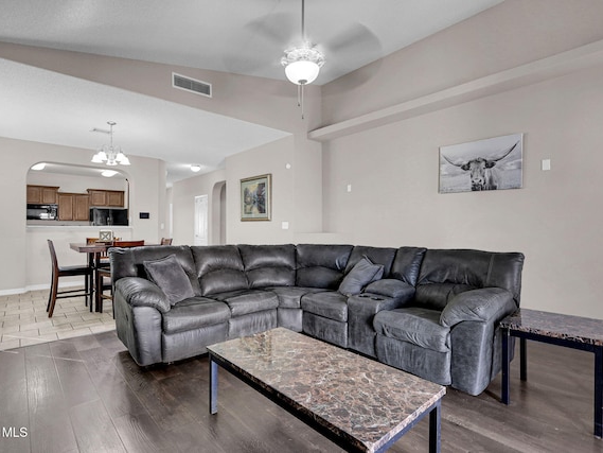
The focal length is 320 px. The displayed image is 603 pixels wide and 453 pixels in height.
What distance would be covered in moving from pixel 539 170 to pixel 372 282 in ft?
7.26

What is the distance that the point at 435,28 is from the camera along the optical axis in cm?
413

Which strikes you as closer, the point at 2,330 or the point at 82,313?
the point at 2,330

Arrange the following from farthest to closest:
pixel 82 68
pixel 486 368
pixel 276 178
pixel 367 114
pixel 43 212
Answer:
pixel 43 212 → pixel 276 178 → pixel 367 114 → pixel 82 68 → pixel 486 368

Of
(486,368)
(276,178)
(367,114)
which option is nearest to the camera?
(486,368)

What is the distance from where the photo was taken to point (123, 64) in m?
3.66

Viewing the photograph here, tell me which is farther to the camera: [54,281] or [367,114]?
[367,114]

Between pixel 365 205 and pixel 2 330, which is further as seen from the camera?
pixel 365 205

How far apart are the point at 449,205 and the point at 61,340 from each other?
185 inches

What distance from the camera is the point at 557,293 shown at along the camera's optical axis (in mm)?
3427

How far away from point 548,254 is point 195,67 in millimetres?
4781

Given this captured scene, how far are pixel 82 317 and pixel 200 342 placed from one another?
90.3 inches

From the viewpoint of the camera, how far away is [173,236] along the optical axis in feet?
36.2

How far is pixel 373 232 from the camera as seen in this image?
197 inches

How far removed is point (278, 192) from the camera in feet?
18.9

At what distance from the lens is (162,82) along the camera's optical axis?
397 cm

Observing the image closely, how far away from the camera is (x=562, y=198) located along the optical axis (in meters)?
3.38

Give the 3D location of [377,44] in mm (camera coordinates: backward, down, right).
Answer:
(-4439, -2506, 1044)

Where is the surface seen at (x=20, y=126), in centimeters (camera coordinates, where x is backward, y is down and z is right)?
(-479, -153, -431)

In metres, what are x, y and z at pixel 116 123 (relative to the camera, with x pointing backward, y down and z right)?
(-4.72, -1.54, -2.78)

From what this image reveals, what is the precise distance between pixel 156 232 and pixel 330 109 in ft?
15.1

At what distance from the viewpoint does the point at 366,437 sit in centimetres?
114

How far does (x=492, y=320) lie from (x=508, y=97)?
2.80 meters
